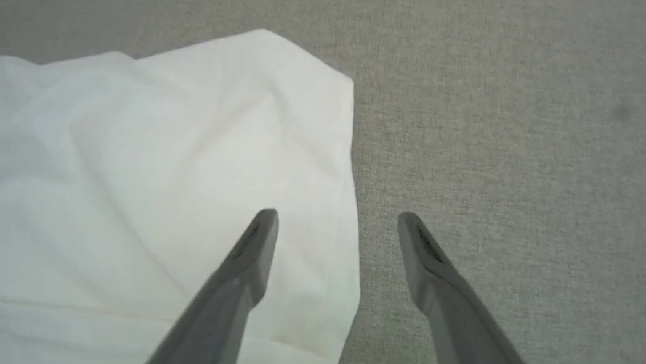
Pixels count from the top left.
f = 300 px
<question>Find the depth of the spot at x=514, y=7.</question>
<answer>18.6 centimeters</answer>
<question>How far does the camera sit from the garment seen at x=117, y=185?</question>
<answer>16.7 centimeters</answer>
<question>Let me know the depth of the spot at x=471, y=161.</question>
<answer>15.3 centimeters</answer>
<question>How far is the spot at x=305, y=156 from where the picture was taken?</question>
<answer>16.4 centimeters</answer>
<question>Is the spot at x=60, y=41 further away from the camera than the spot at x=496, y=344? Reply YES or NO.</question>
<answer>YES</answer>
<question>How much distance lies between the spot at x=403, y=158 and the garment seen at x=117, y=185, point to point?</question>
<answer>15.7 centimeters</answer>
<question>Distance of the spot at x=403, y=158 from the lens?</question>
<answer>15.6 centimeters</answer>
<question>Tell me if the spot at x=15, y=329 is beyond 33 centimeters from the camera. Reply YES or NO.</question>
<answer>NO</answer>
